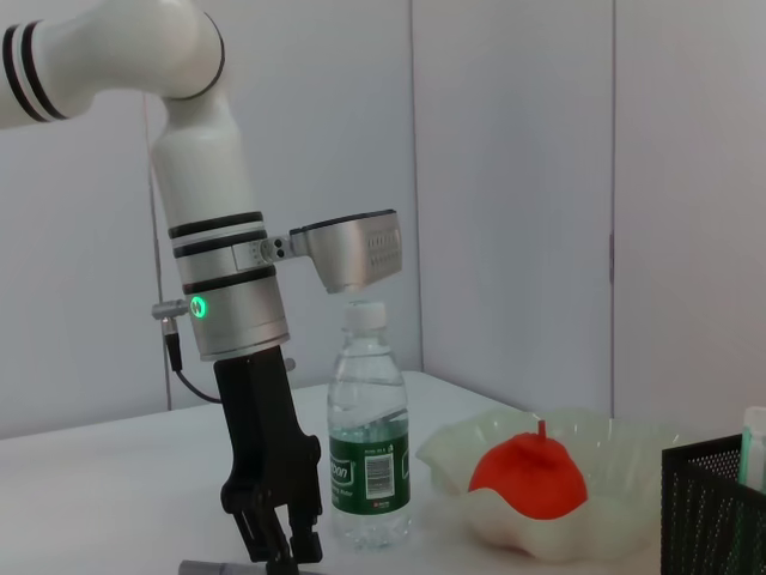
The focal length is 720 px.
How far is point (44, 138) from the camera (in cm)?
83.6
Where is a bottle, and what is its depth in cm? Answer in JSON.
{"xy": [368, 418], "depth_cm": 52.2}
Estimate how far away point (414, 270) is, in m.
1.084
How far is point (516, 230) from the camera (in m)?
0.853
